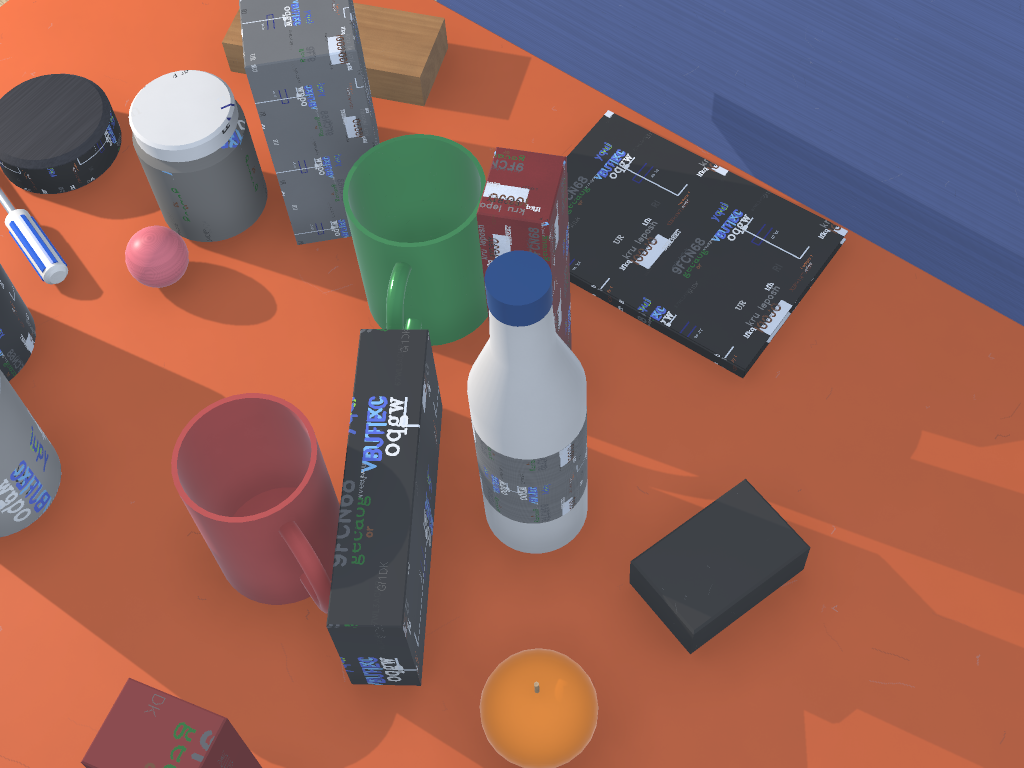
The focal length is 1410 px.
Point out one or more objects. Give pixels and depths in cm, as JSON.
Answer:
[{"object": "mug", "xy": [414, 209], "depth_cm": 89.8}]

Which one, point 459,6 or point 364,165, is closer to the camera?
point 364,165

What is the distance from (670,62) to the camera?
1.367 metres

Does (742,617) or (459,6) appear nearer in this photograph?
(742,617)

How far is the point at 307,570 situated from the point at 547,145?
0.381m

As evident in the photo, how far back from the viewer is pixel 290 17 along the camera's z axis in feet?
2.655

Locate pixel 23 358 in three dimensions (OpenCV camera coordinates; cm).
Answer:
(-30.6, -1.6, 88.5)

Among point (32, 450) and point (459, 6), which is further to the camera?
point (459, 6)

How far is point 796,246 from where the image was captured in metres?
0.902

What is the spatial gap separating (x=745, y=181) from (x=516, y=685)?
38.9cm

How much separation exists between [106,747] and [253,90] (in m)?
0.393

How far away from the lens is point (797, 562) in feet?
2.548

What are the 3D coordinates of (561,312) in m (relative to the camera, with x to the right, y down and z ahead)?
(0.028, -0.040, 0.800)

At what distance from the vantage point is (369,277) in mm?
849

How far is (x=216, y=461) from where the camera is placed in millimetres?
780

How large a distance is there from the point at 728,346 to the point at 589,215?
0.133 metres

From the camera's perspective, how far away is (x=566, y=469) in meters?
0.736

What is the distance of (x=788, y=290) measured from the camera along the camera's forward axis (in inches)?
34.82
